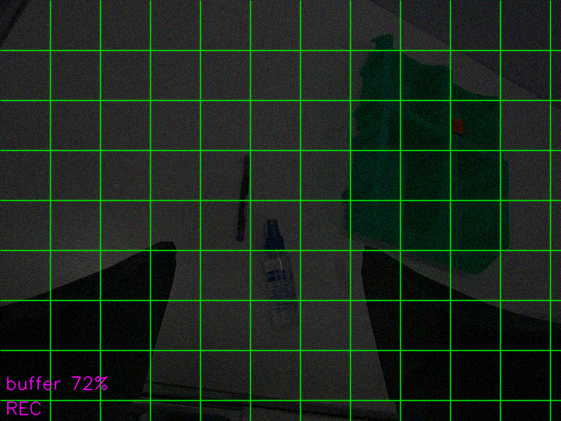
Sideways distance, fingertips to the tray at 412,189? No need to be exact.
Looks like 0.21 m to the right.
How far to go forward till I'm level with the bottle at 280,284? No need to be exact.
Still 0.11 m.
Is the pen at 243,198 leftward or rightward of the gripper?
Left, judging by the image.
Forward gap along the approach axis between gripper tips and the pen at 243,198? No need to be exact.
Approximately 0.21 m.
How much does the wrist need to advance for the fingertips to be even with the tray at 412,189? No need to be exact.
Estimated 0.29 m.
